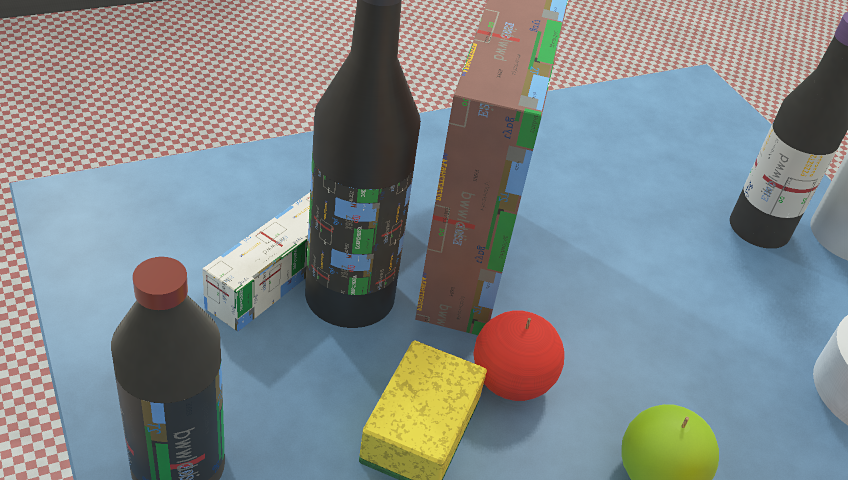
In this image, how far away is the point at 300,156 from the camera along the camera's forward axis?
3.080 feet

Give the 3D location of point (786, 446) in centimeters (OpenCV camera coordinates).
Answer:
(28.4, 16.2, 75.5)

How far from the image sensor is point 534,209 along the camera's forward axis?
3.031ft

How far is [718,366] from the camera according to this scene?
80.7cm

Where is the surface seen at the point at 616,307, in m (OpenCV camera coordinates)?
(0.168, 0.059, 0.843)

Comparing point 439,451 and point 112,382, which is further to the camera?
point 112,382

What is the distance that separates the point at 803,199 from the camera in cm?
88.3

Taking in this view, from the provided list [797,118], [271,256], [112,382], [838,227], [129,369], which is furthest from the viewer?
[838,227]

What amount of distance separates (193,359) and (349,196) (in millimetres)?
179

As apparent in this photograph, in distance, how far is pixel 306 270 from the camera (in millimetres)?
789

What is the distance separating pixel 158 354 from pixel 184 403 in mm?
42

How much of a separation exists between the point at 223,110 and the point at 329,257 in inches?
54.71

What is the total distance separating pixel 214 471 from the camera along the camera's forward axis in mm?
659

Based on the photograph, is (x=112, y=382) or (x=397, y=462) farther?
(x=112, y=382)

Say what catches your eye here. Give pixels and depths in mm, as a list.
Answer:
- box [487, 159]: 677 mm

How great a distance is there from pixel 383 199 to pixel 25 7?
71.32 inches

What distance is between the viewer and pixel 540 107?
64.9cm

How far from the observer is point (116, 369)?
0.577 m
